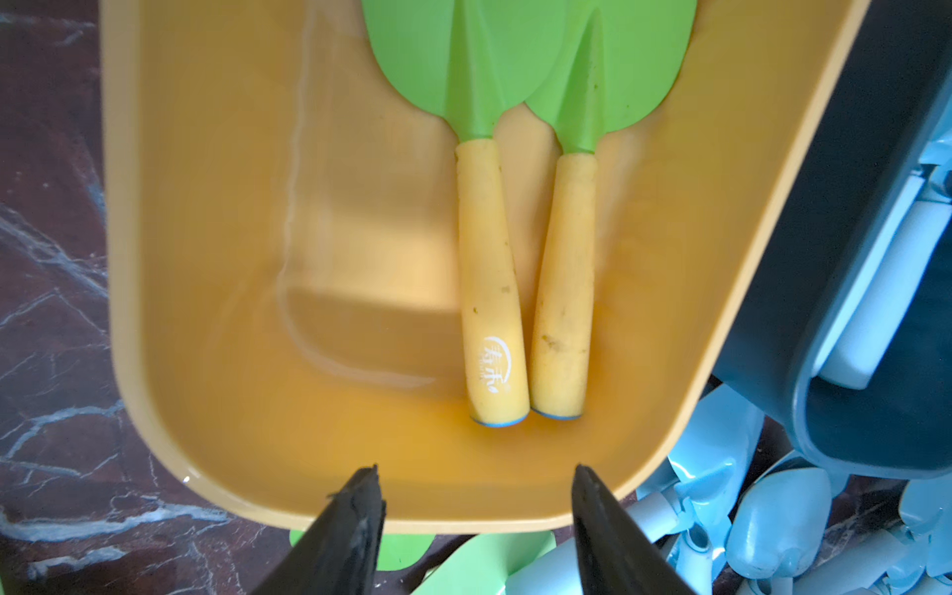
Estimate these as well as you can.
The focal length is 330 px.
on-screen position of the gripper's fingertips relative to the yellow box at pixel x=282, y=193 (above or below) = below
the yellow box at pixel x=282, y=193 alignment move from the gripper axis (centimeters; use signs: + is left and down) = (7.2, -6.4)
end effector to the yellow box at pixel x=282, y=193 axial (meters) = 0.066
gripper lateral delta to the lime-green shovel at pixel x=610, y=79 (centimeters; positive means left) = -5.4
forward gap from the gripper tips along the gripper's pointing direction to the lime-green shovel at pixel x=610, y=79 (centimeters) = 9.3
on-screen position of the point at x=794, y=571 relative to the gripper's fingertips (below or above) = below
